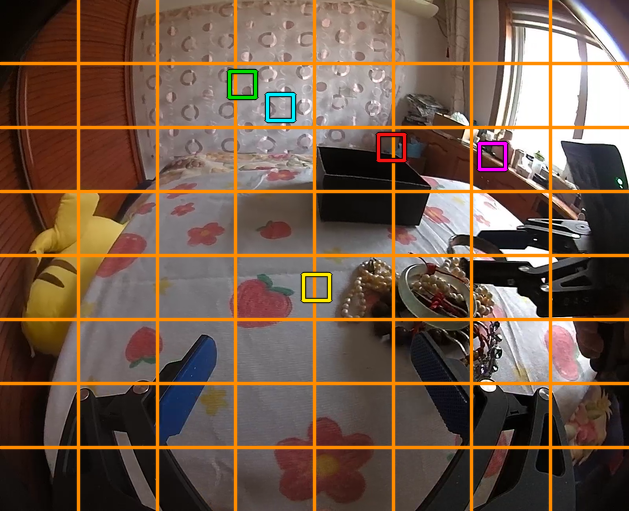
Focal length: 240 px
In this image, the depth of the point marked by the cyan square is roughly 1.68m.
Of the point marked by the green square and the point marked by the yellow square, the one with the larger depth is the point marked by the green square.
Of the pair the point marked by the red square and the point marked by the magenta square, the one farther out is the point marked by the red square.
